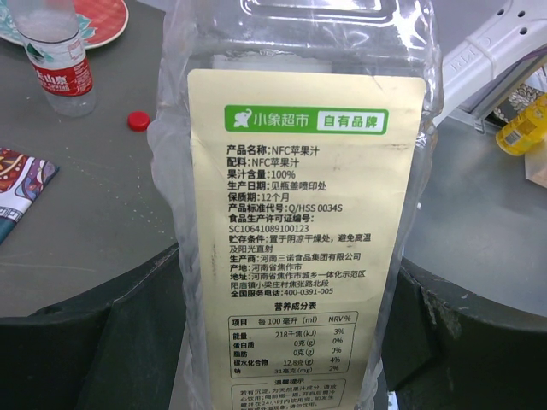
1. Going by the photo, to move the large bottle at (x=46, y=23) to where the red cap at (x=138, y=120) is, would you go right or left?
Right.
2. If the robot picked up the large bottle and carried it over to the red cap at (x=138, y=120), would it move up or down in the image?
Down.
